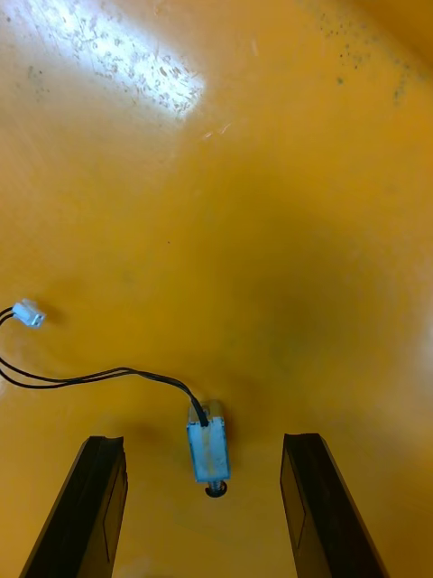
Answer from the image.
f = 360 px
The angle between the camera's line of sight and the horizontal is 74 degrees.
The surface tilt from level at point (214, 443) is 5 degrees.
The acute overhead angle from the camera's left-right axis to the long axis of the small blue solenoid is 83 degrees.
